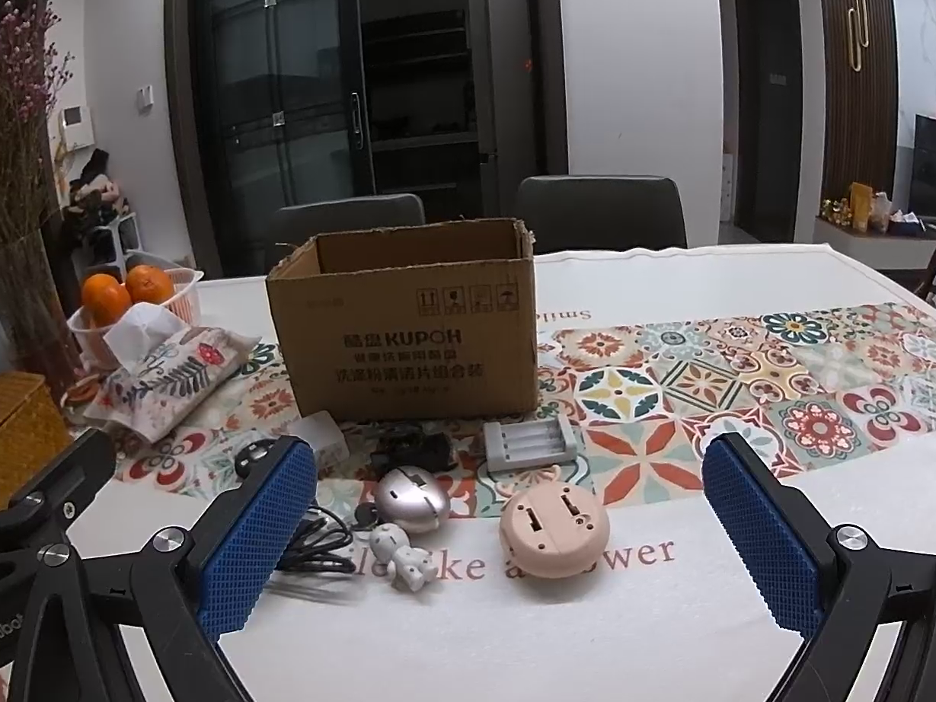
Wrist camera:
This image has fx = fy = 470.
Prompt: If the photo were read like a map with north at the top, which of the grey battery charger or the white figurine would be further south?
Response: the white figurine

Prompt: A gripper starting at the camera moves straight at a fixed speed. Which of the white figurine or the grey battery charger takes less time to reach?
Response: the white figurine

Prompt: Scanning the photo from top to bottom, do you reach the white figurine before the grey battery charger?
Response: no

